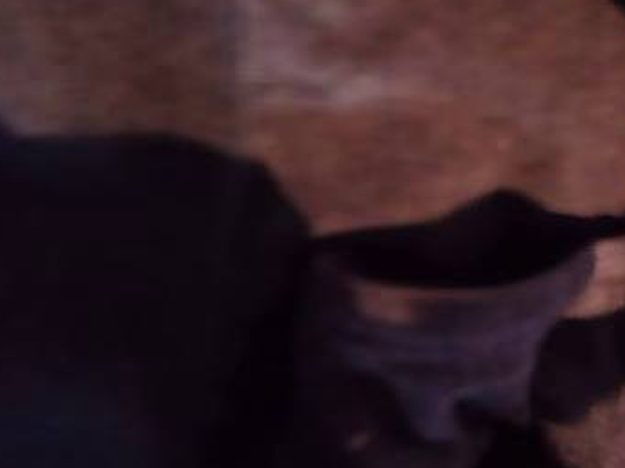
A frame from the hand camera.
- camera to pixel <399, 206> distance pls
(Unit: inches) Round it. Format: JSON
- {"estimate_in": 4}
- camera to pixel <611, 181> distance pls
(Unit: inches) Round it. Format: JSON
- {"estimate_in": 4}
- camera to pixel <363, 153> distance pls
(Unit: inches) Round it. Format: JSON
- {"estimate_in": 4}
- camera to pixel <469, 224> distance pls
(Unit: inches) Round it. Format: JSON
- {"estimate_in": 4}
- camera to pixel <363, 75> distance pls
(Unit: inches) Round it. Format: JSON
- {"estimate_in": 4}
